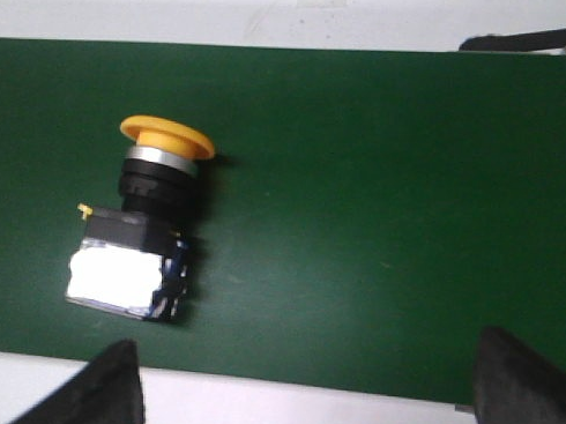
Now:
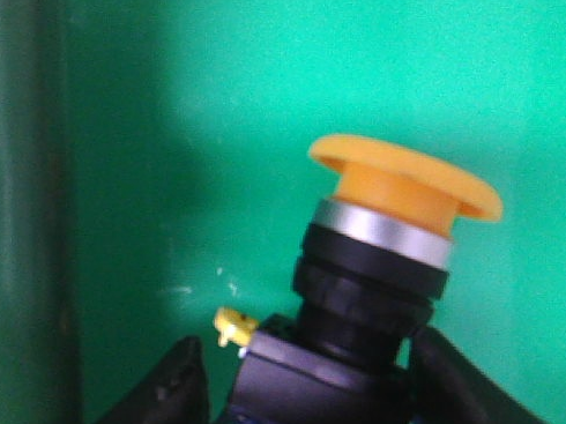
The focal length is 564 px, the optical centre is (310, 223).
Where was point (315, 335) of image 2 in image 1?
moved
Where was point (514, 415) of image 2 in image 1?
on the gripper
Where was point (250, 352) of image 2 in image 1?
moved
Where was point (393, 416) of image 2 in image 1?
on the gripper
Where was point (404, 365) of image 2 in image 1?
on the gripper
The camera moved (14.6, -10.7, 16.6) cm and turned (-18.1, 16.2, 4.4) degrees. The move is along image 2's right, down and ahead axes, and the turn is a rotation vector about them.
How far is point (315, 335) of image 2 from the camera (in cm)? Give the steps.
Same point in image 1: it moved, so can't triangulate
Depth by eye: about 10.3 cm
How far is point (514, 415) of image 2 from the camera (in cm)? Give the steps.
Same point in image 1: it moves with the camera, so can't triangulate
Depth by eye: about 8.2 cm
